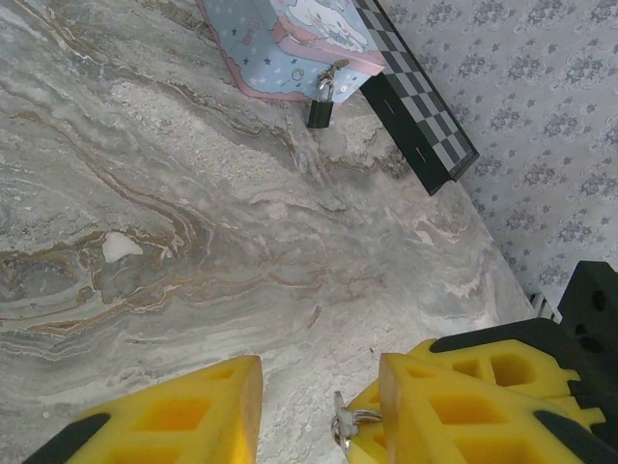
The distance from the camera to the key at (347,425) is 4 inches.
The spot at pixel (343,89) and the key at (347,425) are 16 inches apart.
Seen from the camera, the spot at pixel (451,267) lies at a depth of 19 inches.
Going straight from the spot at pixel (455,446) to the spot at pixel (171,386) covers 2 inches.
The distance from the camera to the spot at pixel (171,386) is 3 inches.
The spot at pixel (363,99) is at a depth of 21 inches.
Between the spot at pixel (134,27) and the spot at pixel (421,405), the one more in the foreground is the spot at pixel (421,405).
